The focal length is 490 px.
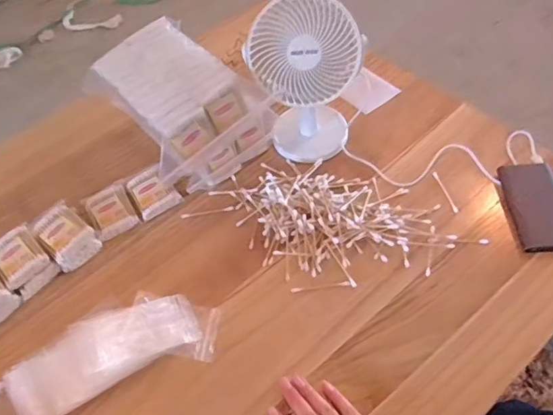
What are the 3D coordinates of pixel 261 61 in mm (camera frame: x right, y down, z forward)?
(-19, -186, 632)

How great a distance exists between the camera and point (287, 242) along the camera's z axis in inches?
25.21

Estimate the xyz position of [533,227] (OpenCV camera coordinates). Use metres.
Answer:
(0.329, 0.025, 0.619)

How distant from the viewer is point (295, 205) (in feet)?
2.14

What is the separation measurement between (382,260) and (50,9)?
1.97m

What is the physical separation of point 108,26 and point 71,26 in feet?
0.46

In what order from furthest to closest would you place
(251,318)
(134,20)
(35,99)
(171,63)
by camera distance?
(134,20), (35,99), (171,63), (251,318)

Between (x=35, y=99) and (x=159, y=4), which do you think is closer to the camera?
(x=35, y=99)

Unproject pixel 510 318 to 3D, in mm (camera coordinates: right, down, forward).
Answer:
(277, 131, 573)

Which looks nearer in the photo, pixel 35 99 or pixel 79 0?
pixel 35 99

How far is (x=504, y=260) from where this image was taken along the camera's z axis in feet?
1.99

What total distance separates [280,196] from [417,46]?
151.9 centimetres

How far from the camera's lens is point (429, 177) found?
691 millimetres

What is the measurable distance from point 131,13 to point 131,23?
0.277 feet

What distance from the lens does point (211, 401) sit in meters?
0.53

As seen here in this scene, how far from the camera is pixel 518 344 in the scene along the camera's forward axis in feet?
1.83

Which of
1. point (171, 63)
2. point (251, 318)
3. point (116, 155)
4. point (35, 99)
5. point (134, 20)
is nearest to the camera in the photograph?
point (251, 318)

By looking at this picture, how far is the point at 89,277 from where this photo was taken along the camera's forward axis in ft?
2.14

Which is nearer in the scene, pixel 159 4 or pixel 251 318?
pixel 251 318

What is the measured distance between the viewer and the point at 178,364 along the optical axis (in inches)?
21.87

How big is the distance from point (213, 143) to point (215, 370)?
0.28m

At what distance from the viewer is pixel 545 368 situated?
95.1cm

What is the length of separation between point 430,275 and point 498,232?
0.11m
